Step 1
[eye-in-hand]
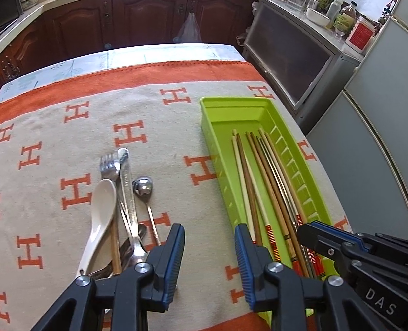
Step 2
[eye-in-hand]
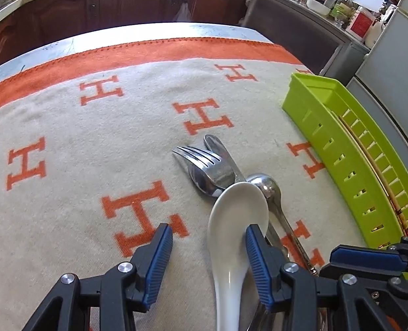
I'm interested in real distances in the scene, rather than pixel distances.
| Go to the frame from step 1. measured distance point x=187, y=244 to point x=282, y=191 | 14.4 cm |
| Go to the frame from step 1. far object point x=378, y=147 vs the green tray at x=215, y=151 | Point x=378, y=147 |
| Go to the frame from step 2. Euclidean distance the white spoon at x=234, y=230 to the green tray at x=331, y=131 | 14.1 cm |
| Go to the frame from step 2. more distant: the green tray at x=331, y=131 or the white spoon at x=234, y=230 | The green tray |
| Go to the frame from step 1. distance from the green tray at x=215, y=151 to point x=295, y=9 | 92.5 cm |
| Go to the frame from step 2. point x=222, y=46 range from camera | 29.9 cm |
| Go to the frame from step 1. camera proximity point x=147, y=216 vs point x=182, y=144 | Point x=147, y=216 |
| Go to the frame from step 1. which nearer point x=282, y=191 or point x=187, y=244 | Point x=187, y=244 |
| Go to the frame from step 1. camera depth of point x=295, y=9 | 66.4 cm |
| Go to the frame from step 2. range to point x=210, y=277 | 11.5 cm |
